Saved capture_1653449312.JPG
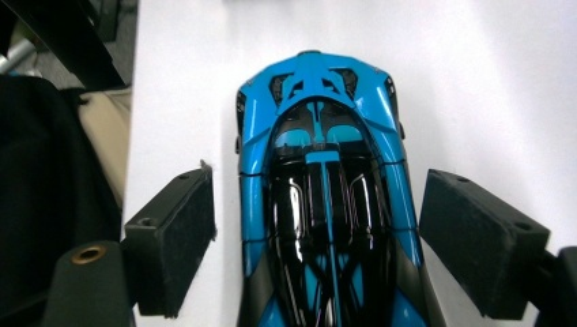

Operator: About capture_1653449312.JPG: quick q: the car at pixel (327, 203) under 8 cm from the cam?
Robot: No.
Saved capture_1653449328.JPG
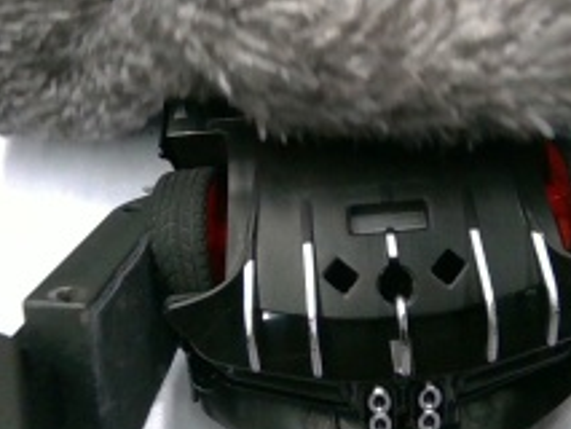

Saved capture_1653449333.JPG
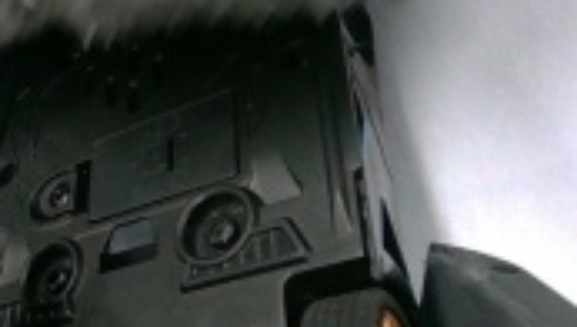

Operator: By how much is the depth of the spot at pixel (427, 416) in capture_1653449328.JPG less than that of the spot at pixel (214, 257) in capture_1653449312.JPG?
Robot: 5.2 cm.
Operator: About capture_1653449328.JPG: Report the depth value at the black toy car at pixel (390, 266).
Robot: Approx. 7.4 cm.
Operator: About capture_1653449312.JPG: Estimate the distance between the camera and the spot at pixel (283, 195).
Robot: Approx. 10.5 cm.
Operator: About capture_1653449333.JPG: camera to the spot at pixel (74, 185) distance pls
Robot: Approx. 9.8 cm.
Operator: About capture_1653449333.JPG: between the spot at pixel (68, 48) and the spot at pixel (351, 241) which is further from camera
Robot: The spot at pixel (68, 48).
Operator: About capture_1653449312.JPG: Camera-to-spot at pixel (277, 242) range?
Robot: Approx. 10.0 cm.
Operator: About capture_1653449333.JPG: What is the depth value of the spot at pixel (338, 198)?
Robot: Approx. 8.4 cm.
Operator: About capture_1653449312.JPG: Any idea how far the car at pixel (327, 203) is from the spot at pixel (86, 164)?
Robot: Approx. 22.6 cm.
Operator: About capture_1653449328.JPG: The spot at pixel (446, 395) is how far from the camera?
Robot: Approx. 7.6 cm.
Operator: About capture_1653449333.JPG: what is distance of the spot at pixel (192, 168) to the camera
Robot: Approx. 9.3 cm.
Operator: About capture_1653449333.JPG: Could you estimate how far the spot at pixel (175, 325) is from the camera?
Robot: Approx. 8.2 cm.
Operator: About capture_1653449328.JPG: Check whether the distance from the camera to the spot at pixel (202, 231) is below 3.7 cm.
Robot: No.
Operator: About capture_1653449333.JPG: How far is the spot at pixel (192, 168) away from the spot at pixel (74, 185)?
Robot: Approx. 1.8 cm.
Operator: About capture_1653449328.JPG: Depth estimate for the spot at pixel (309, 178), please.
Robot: Approx. 7.8 cm.
